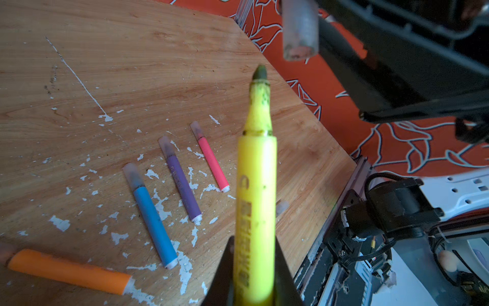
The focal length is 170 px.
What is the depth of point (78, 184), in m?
0.202
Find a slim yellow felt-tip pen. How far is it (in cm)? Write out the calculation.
Location: (256, 182)
Opposite edges: (237, 185), (276, 185)
Size in pixels = 276 - 237 = 39 px
Actual size ≈ 1.4 cm
Depth = focal length * actual size / size in pixels = 170 * 1.4 / 39 = 6.1 cm
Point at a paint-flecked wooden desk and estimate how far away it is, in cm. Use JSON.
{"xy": [132, 66], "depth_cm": 33.1}
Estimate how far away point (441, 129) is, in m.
0.471
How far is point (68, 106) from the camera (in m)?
0.240
